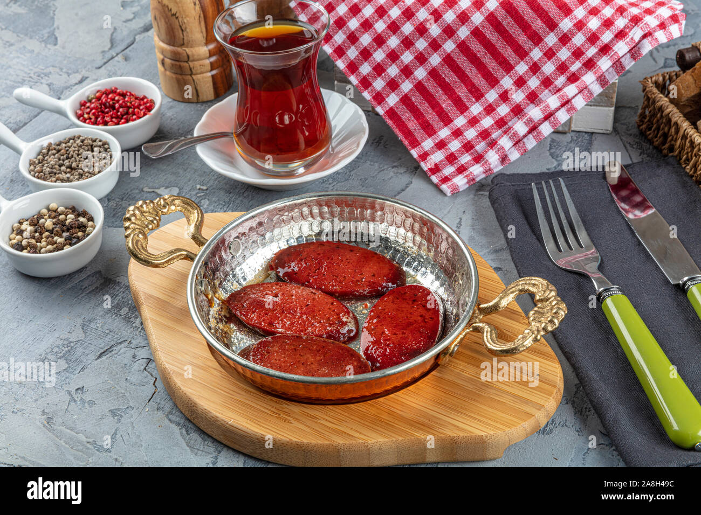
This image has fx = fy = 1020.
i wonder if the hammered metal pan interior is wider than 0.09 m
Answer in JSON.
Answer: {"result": true}
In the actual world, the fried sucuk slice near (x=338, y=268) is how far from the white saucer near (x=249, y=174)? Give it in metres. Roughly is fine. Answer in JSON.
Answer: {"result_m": 0.11}
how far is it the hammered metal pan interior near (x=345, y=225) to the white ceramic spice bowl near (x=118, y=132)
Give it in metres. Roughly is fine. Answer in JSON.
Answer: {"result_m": 0.18}
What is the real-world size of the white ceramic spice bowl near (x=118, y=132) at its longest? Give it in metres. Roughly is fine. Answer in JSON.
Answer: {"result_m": 0.10}
